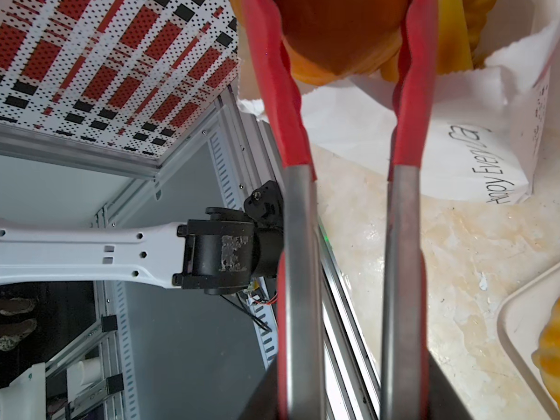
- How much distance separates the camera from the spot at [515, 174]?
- The spot at [515, 174] has a depth from the camera of 17.6 centimeters.
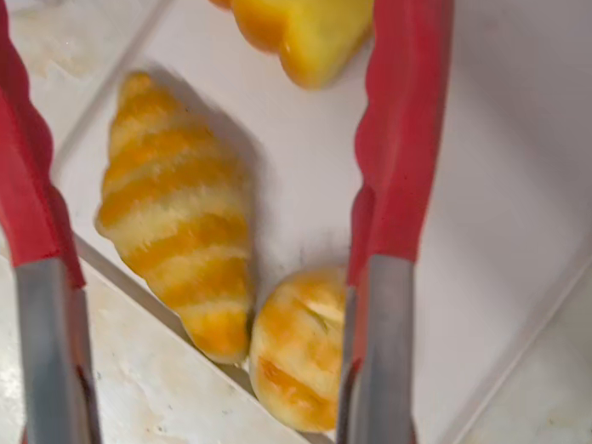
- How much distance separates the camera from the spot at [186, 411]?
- The spot at [186, 411] has a depth from the camera of 31.6 centimeters.
